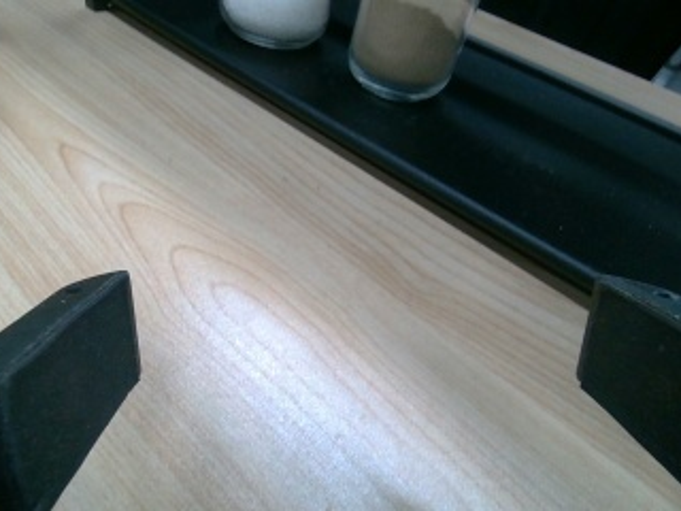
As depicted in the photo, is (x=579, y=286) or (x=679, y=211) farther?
(x=679, y=211)

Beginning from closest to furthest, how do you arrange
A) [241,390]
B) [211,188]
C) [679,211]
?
1. [241,390]
2. [211,188]
3. [679,211]

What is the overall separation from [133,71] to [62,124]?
0.204ft

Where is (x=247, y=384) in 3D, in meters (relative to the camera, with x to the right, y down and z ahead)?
(-0.026, 0.036, 0.129)

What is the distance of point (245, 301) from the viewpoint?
14.9cm

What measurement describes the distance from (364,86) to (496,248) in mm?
119

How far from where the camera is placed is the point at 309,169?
211 mm

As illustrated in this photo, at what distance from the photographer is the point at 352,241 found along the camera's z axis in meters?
0.182

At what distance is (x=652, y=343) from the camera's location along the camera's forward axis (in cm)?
7.8

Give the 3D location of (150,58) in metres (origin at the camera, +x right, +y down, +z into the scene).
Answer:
(-0.108, -0.111, 0.255)

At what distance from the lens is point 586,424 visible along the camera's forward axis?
14.6 centimetres

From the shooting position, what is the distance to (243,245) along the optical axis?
0.548 feet

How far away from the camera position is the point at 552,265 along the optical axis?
0.183m

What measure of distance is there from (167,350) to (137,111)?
5.33 inches

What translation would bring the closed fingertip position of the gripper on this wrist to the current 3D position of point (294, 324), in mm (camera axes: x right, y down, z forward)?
(-18, 14, 35)

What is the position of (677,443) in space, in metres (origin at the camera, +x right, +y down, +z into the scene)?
(0.052, 0.029, 0.074)

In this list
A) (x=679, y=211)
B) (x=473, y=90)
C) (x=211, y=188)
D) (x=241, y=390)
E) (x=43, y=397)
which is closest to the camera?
(x=43, y=397)

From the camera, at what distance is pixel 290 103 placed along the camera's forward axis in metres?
0.227

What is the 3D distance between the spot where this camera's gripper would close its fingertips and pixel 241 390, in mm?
44

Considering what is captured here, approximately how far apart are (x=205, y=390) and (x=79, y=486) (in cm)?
3.6

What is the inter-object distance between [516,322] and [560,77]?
0.234 metres

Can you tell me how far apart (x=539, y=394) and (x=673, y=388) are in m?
0.080

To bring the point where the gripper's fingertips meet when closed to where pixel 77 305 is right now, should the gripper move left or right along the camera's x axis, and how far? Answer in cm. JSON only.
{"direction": "left", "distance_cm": 4.5}

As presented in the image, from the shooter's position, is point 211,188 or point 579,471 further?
point 211,188

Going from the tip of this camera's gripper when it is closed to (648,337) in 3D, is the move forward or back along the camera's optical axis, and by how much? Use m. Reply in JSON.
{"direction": "back", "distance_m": 0.034}

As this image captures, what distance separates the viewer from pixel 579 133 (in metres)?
0.280

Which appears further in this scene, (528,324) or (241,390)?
(528,324)
